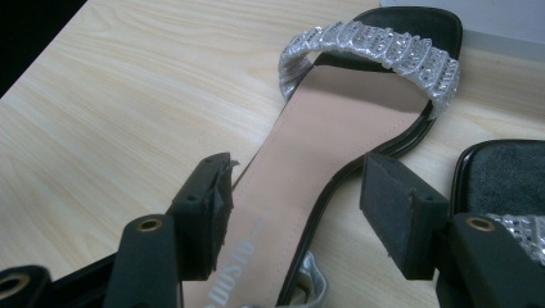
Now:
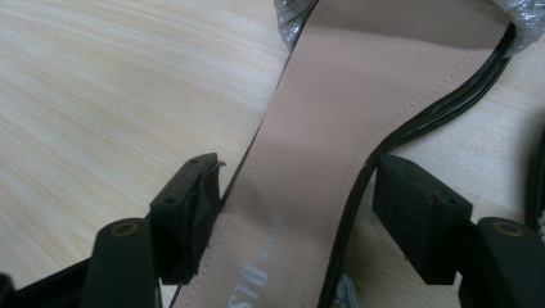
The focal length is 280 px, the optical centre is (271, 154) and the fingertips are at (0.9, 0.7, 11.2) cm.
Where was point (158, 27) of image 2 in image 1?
[189, 78]
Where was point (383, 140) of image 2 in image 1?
[346, 165]
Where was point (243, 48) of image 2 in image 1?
[252, 99]
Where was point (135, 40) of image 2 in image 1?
[167, 84]
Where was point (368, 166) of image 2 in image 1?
[333, 181]
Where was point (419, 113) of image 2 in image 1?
[372, 150]
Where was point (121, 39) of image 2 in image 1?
[156, 82]
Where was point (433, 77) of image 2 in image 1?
[382, 127]
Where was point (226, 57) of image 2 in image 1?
[238, 104]
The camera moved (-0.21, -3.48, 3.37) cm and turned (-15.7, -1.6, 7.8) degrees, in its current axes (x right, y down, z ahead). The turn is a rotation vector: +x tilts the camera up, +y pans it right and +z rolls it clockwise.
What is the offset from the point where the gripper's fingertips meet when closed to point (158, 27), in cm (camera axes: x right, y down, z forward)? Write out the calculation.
Match in image 1: (189, 78)
Lens distortion: small
Corrected for the turn = (189, 78) rotated by (15.7, 1.6, -7.8) degrees = (172, 1)
Shift in y = 1 − 27 = -26 px
Pixels from centre = 1 − 154 = -153 px
Depth = (focal length × move down − pixels from centre × move ahead) / shift = (280 × (-3.48) − (-153) × 3.37) / (-26) = (-974.4 − (-515.61)) / (-26) = -458.79 / (-26) = 17.6 cm
Right of the camera = (x − centre x) × depth / focal length = (158 − 271) × 17.6 / 280 = -7.1 cm
Down from the camera = (y − centre y) × depth / focal length = (27 − 154) × 17.6 / 280 = -8.0 cm
From the fingertips = (right, down, depth) − fingertips = (-7.1, -8.0, 17.6) − (0.9, 0.7, 11.2) = (-8.0, -8.7, 6.4) cm
Would the fingertips close on that exact spot? no
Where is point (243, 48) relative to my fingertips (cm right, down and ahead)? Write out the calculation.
Match in image 1: (252, 99)
Lens distortion: small
Corrected for the turn = (252, 99) rotated by (15.7, 1.6, -7.8) degrees = (245, 16)
Shift in y = 16 − 48 = -32 px
Pixels from centre = 16 − 154 = -138 px
Depth = (focal length × move down − pixels from centre × move ahead) / shift = (280 × (-3.48) − (-138) × 3.37) / (-32) = (-974.4 − (-465.06)) / (-32) = -509.34 / (-32) = 15.9 cm
Right of the camera = (x − centre x) × depth / focal length = (243 − 271) × 15.9 / 280 = -1.6 cm
Down from the camera = (y − centre y) × depth / focal length = (48 − 154) × 15.9 / 280 = -6.0 cm
From the fingertips = (right, down, depth) − fingertips = (-1.6, -6.0, 15.9) − (0.9, 0.7, 11.2) = (-2.5, -6.7, 4.7) cm
Would the fingertips close on that exact spot? no
